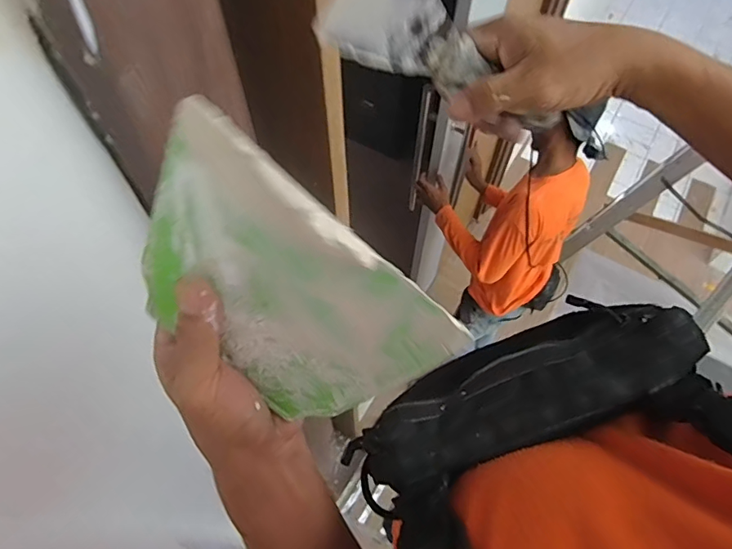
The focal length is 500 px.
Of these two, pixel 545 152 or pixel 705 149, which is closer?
pixel 705 149

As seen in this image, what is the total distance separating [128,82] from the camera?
12.90 inches

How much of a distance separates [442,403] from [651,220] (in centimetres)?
259.5

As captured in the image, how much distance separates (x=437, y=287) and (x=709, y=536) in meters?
2.530

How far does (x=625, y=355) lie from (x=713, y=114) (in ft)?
0.566

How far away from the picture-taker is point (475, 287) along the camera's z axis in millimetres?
1753

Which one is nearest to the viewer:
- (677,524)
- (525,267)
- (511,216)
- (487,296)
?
(677,524)

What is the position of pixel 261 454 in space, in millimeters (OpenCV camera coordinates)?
(-63, 108, 300)

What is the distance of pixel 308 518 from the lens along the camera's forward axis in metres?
0.330

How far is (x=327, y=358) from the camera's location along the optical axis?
272 mm

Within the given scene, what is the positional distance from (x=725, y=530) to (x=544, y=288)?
5.250ft

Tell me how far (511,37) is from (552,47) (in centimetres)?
2.7

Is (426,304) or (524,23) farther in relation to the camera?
(524,23)

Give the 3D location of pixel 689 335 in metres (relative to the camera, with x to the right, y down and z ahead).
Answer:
(0.203, 0.038, 0.304)

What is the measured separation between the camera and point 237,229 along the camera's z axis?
25.1 centimetres

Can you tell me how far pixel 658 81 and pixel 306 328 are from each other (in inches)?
10.81

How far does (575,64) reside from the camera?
0.315 m

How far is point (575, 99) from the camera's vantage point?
12.83 inches

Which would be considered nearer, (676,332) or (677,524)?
(677,524)

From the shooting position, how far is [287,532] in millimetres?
320

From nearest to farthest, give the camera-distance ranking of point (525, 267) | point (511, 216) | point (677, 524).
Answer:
point (677, 524), point (511, 216), point (525, 267)

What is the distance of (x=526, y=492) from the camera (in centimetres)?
26.7

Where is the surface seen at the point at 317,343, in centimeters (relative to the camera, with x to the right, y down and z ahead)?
(-2.6, 3.7, 26.8)
